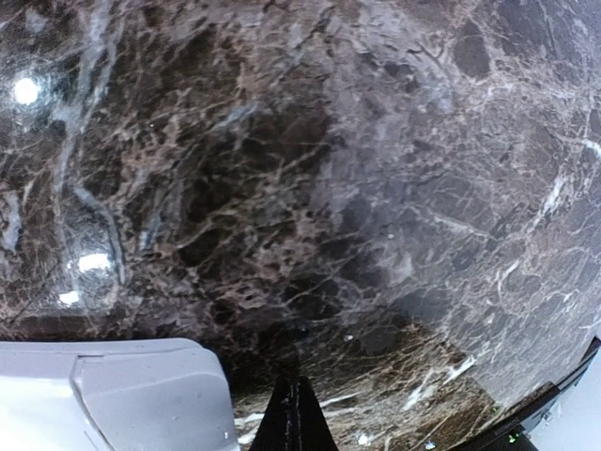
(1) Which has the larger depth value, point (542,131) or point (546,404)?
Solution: Point (546,404).
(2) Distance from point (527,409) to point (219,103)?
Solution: 0.363 meters.
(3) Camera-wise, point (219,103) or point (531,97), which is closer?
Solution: Point (219,103).
